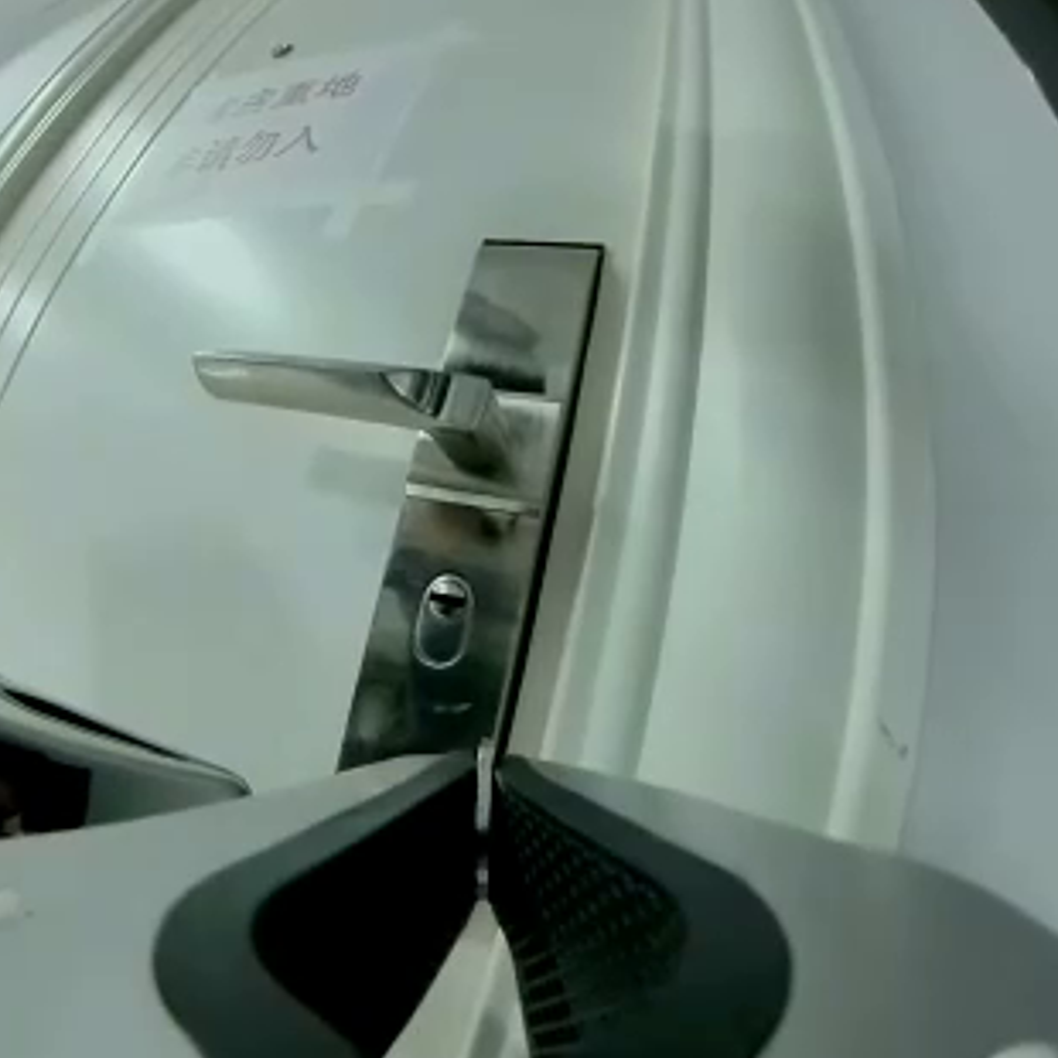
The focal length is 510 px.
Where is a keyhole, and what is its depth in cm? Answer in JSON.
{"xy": [441, 626], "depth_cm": 20.9}
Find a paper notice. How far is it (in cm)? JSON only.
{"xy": [261, 121], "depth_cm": 38.3}
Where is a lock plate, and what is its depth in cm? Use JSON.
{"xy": [465, 513], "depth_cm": 22.0}
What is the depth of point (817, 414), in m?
0.17
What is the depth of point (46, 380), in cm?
33.8
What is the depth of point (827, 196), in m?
0.19
